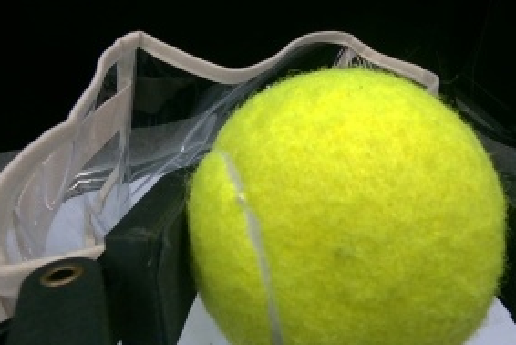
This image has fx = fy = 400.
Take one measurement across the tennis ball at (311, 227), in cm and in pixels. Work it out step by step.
Physical size ≈ 5.9 cm
Endpoints: (188, 227), (504, 227)
Size in pixels = 504 − 188 = 316 px
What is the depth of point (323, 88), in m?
0.07
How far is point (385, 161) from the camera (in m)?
0.06
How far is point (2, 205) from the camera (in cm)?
13.2
